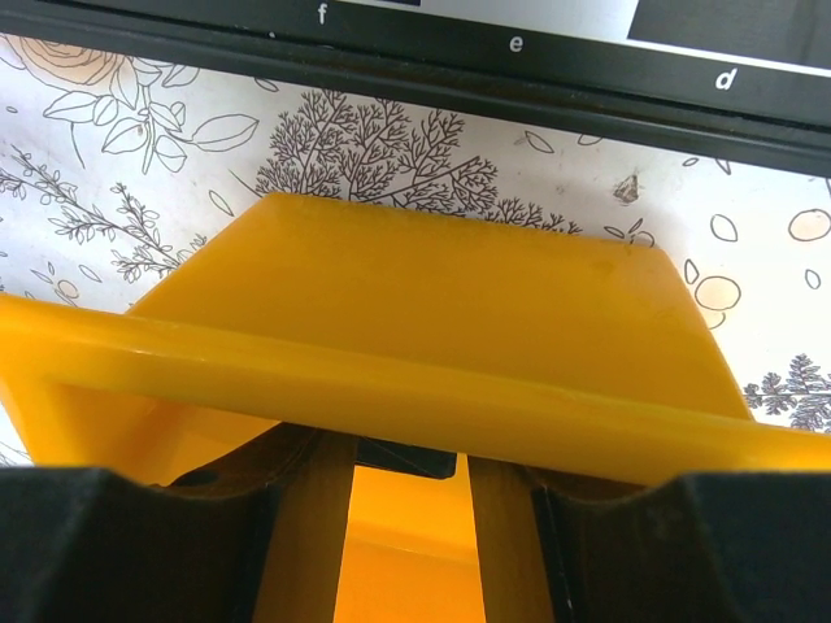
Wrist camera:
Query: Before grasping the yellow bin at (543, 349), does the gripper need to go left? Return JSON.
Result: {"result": false}
